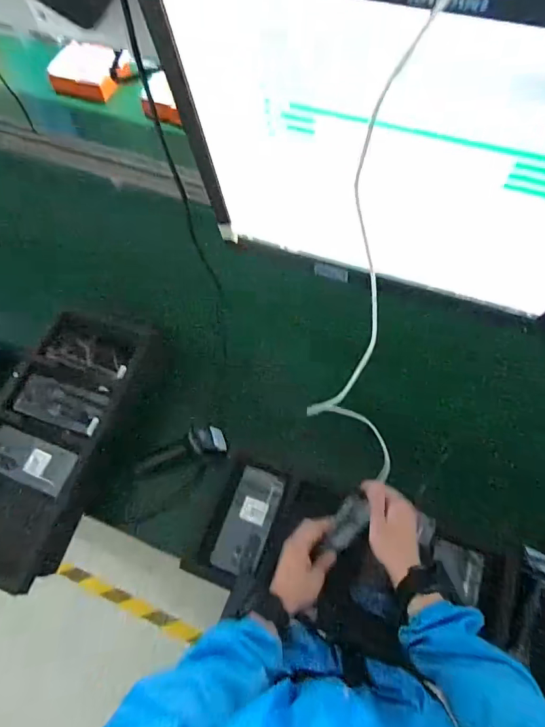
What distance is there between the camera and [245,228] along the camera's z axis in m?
0.500

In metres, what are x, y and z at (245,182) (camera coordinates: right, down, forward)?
(-0.030, -0.200, 0.476)

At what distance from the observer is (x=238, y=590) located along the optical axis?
66.6 cm

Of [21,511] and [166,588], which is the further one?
[166,588]

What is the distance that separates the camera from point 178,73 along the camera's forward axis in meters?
0.317

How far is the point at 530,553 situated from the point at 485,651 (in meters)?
0.290

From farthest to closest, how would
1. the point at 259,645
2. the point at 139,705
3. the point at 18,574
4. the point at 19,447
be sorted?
the point at 19,447 > the point at 18,574 > the point at 259,645 > the point at 139,705

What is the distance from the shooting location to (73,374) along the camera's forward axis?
32.12 inches

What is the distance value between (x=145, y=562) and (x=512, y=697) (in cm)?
137.4

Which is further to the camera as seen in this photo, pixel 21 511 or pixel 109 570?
pixel 109 570

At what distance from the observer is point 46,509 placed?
2.304 feet

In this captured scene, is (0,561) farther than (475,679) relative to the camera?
Yes

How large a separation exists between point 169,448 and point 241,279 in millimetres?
343

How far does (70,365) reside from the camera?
0.819m

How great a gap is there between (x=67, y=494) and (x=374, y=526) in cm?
50.5

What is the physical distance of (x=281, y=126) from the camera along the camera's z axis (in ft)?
1.074

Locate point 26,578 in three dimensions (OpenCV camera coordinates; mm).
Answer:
(-380, 333, 665)

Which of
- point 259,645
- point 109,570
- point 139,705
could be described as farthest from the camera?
point 109,570

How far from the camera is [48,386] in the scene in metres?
0.807

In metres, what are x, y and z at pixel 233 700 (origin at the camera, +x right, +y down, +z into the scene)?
(-0.040, 0.345, 0.441)

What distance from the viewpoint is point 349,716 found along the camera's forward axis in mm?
412

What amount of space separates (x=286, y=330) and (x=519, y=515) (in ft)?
1.613

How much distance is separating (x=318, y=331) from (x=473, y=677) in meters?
0.512
